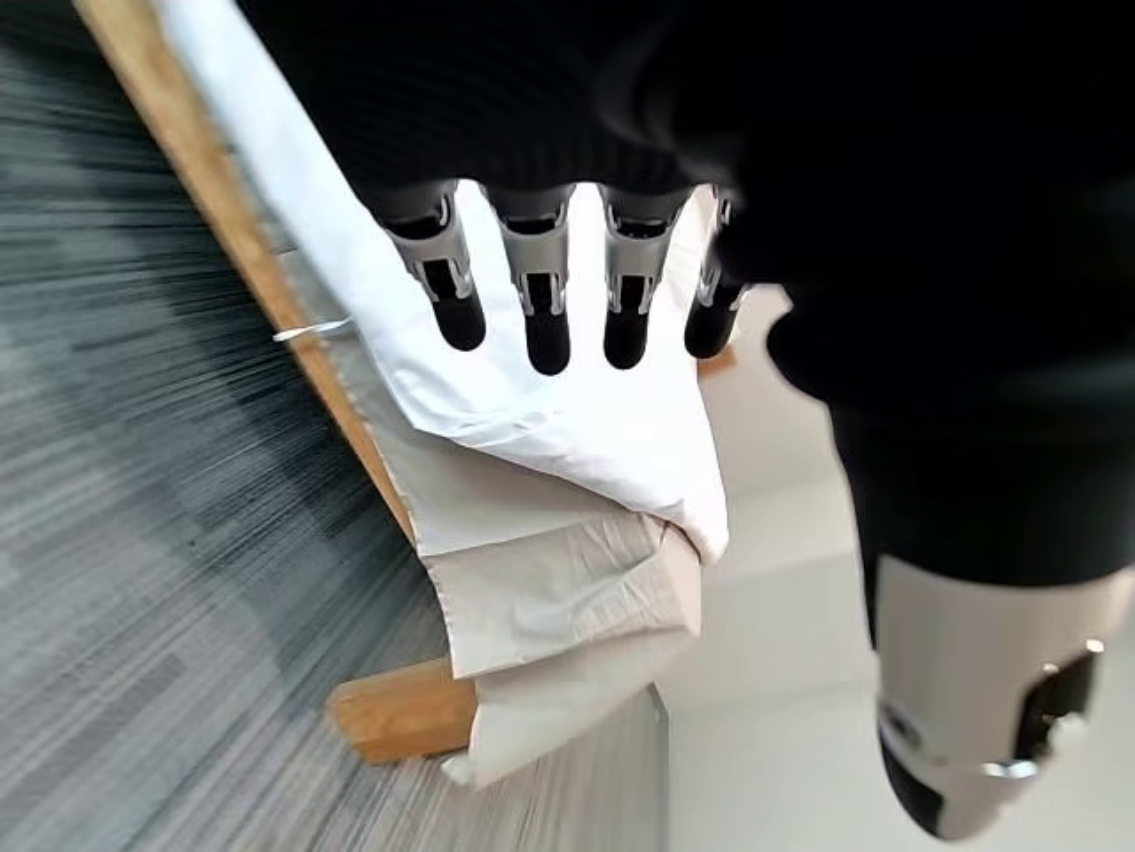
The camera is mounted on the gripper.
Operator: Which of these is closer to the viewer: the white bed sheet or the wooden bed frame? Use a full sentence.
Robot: Of the white bed sheet and the wooden bed frame, the lower depth value goes to the white bed sheet.
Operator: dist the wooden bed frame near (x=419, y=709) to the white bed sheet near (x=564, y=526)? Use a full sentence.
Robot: The straight-line distance between the wooden bed frame near (x=419, y=709) and the white bed sheet near (x=564, y=526) is 36.1 centimetres.
